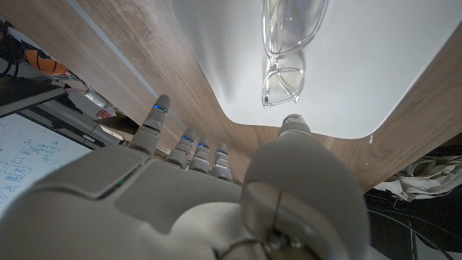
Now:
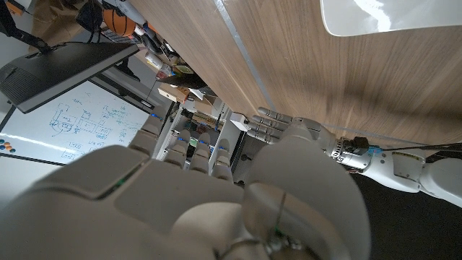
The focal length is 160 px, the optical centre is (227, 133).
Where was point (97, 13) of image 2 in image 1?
[16, 49]
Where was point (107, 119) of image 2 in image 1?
[27, 156]
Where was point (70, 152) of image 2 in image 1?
out of view
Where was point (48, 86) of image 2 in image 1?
out of view
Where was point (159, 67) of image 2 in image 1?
[101, 105]
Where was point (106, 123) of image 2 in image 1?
[25, 160]
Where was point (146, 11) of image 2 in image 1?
[67, 64]
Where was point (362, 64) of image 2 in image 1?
[268, 140]
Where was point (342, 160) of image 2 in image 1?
hidden
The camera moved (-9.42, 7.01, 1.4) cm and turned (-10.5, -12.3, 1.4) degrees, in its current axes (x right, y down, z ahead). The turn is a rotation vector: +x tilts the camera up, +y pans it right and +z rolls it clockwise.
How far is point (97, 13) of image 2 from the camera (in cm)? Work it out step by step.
Match in image 1: (16, 49)
Lens distortion: small, but non-square pixels can throw off triangulation
Depth ≈ 64.1 cm
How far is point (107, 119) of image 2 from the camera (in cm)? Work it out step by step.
Match in image 1: (27, 156)
Lens distortion: small
With the camera's turn undone = (27, 156) rotated by (10.5, 12.3, -1.4) degrees = (99, 128)
Disparity in y = 128 - 119 = 9 px, too small to triangulate
Depth ≈ 167.2 cm
